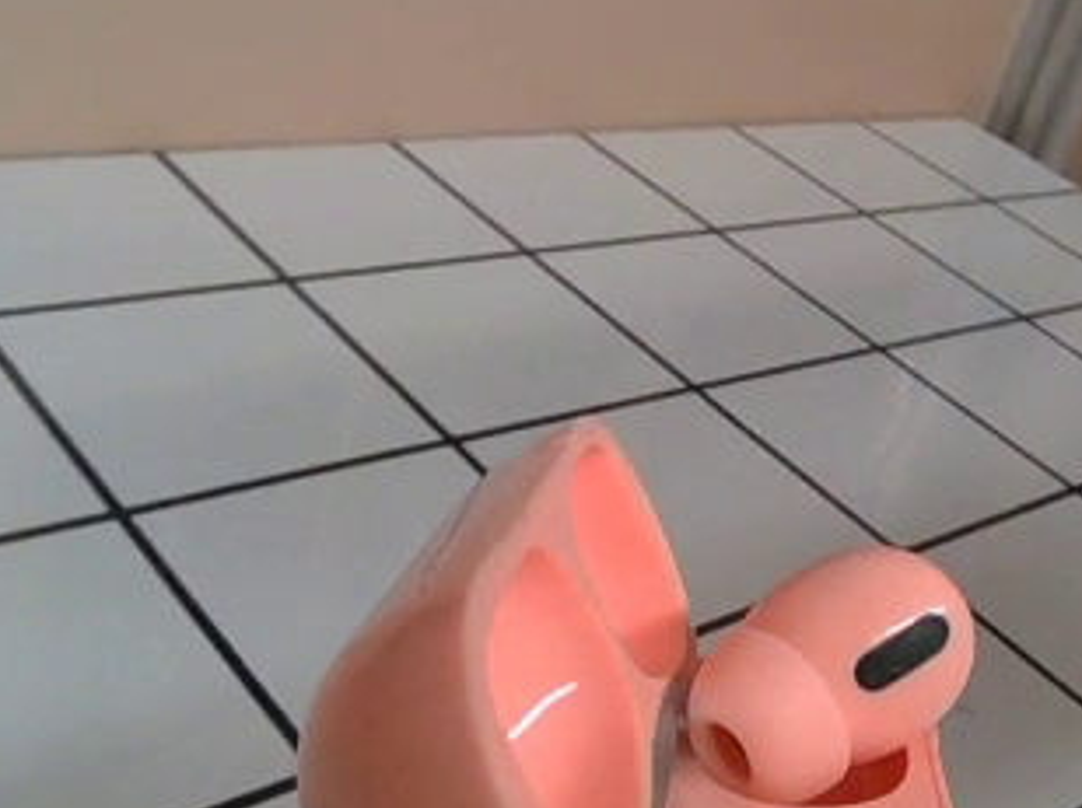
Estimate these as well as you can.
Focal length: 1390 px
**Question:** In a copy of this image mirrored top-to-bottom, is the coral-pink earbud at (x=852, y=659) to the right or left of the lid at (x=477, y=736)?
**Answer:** right

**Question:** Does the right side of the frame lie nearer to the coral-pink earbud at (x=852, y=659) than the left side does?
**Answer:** yes

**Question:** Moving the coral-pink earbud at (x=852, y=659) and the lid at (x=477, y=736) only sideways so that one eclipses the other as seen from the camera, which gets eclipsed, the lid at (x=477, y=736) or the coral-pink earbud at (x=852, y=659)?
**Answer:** the coral-pink earbud

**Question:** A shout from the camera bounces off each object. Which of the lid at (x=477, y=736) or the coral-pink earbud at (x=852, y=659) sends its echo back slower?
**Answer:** the coral-pink earbud

